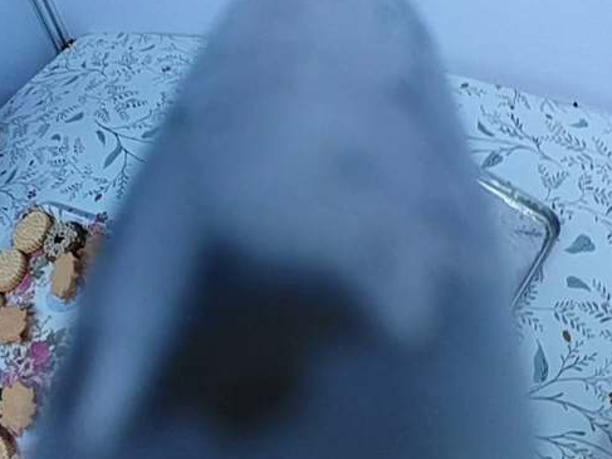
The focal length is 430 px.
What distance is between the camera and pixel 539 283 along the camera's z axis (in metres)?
0.300

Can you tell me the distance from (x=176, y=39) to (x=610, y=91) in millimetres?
609

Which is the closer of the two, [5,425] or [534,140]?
[5,425]

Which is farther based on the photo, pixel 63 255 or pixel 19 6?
pixel 19 6

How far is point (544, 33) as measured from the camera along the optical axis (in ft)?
1.261

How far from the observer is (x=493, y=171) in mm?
372

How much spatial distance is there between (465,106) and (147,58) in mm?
455

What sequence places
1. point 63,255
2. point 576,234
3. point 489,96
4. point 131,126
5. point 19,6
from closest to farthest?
point 576,234 → point 63,255 → point 489,96 → point 131,126 → point 19,6

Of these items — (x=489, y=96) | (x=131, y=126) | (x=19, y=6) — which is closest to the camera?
(x=489, y=96)

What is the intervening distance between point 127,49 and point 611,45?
2.226ft

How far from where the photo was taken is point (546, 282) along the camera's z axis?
300 millimetres

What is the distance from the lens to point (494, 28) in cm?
40.8

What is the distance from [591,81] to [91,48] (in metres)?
0.762

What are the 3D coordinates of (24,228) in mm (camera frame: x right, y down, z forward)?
(-298, 1, 386)

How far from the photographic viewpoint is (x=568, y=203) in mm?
340

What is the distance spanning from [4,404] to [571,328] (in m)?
0.451

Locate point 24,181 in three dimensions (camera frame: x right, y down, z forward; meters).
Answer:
(-0.351, -0.056, 0.453)

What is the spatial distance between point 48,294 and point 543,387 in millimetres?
418

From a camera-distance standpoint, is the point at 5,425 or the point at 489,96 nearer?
the point at 5,425

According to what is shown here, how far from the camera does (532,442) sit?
0.769ft

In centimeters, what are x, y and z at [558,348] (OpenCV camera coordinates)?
(18.4, 8.9, 26.8)

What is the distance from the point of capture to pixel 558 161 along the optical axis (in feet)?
1.211

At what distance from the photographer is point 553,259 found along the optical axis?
0.310 metres
